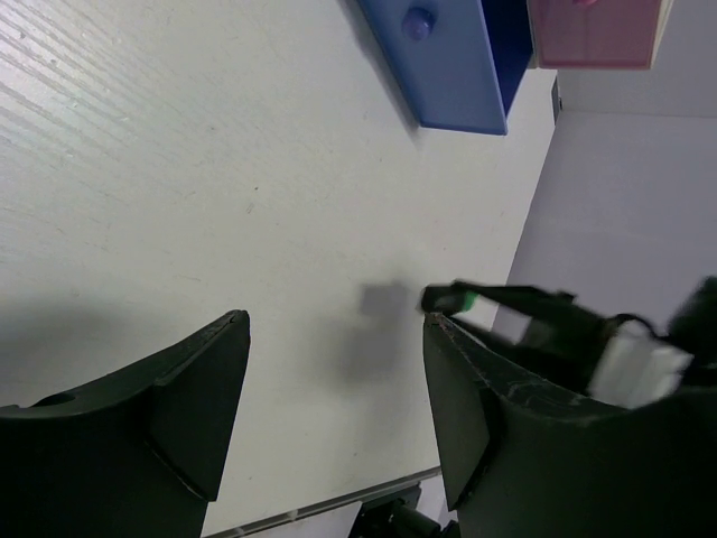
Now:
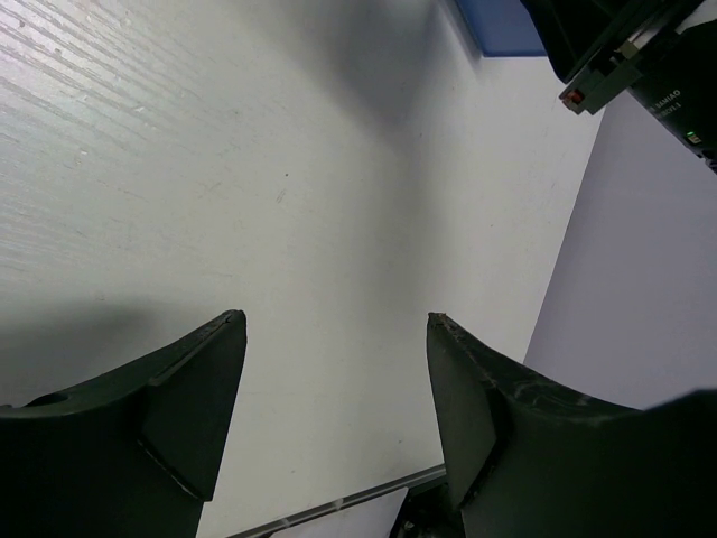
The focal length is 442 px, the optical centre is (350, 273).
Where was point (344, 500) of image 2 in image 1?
[299, 511]
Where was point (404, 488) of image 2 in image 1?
[358, 502]
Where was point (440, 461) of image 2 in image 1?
[397, 475]
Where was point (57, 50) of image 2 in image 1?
[53, 61]
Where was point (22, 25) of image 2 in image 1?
[23, 36]
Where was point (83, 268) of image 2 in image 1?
[60, 264]
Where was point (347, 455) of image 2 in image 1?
[304, 465]
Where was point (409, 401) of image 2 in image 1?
[365, 414]
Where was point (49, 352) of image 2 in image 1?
[21, 344]
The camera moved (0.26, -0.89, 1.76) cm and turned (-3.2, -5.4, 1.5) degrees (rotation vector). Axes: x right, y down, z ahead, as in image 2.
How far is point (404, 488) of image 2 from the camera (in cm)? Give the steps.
Match in image 1: (358, 502)
Lens distortion: small
Without the rotation = (358, 502) rotated by (3.2, 5.4, -1.5) degrees = (405, 472)
Parallax in y = 472 − 488 = -16 px
Pixels from centre = 472 − 273 = 199 px
Depth = (focal length × move down − pixels from centre × move ahead) ÷ parallax = (442 × (-0.89) − 199 × 1.76) ÷ (-16) = (-393.38 − 350.24) ÷ (-16) = -743.62 ÷ (-16) = 46.5 cm
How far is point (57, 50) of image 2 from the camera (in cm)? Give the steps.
Match in image 1: (53, 61)
Lens distortion: small
Without the rotation = (53, 61) rotated by (3.2, 5.4, -1.5) degrees = (98, 50)
Parallax in x = 98 − 57 = 41 px
Pixels from centre = 98 − 350 = -252 px
Depth = (focal length × move right − pixels from centre × move ahead) ÷ parallax = (442 × 0.26 − (-252) × 1.76) ÷ 41 = (114.92 − (-443.52)) ÷ 41 = 558.44 ÷ 41 = 13.6 cm
